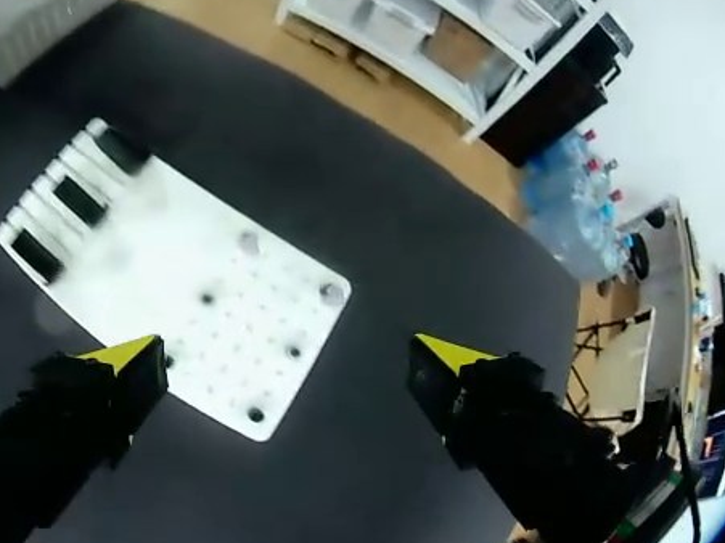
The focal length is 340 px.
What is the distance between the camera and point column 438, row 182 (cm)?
Approximately 38.9 centimetres.

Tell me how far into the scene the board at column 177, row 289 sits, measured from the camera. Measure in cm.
Close to 23.8 centimetres.

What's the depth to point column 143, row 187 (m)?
Close to 0.241 metres.

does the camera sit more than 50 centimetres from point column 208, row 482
no

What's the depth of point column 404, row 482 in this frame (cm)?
About 28.7 centimetres from the camera.

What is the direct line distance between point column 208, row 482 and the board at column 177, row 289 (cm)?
Roughly 16.4 centimetres in a straight line.

